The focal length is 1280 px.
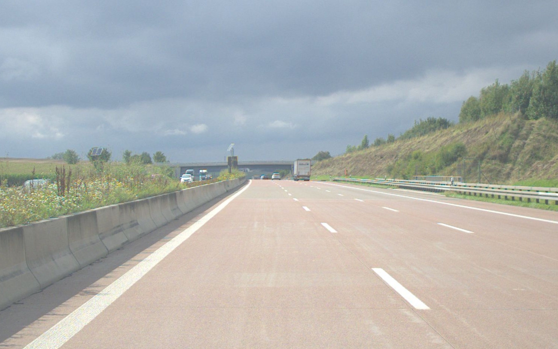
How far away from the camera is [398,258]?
2264 centimetres

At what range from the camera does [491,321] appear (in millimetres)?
13210

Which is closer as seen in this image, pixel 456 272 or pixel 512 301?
pixel 512 301

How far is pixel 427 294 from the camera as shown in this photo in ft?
52.8

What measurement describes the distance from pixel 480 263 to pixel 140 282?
6836 mm

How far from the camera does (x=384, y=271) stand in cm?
1951

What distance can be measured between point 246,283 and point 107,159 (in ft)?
57.3

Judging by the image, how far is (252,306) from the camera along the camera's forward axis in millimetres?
14548

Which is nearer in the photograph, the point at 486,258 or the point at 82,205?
the point at 82,205

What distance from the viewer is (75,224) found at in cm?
1940

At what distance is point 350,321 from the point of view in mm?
13136

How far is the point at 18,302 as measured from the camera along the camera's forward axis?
14184 mm

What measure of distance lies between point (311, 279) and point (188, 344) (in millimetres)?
6972

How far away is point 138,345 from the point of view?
440 inches

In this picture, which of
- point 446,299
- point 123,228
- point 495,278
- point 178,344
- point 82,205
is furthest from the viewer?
point 123,228

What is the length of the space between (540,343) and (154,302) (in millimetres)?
4915

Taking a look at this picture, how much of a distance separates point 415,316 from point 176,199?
1046 inches

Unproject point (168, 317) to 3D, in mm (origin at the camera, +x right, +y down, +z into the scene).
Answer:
(-1153, 1480, 13317)

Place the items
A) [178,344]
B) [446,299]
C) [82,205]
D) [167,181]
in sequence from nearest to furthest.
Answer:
1. [178,344]
2. [446,299]
3. [82,205]
4. [167,181]

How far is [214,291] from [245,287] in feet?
2.15

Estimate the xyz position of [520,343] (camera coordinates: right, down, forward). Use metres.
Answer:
(2.20, 1.52, 11.66)

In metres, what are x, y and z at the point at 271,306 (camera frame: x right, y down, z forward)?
(-0.08, 1.48, 14.53)
